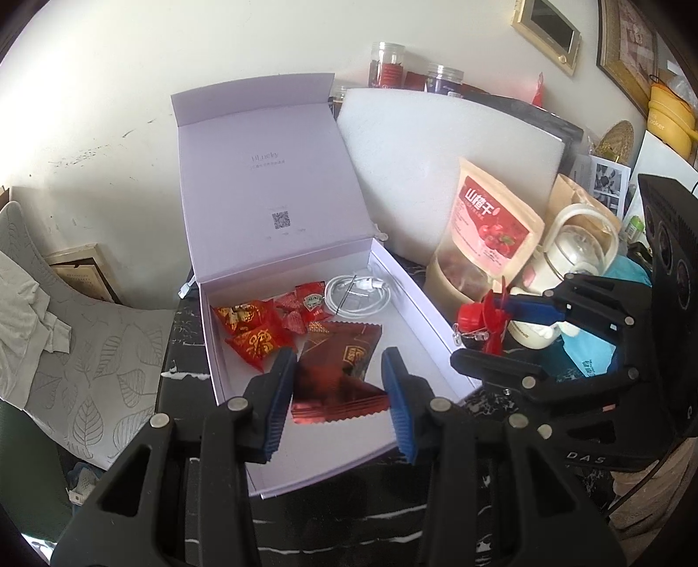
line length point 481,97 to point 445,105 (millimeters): 193
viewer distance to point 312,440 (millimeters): 218
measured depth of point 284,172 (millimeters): 305
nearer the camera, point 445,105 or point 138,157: point 445,105
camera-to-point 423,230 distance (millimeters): 355
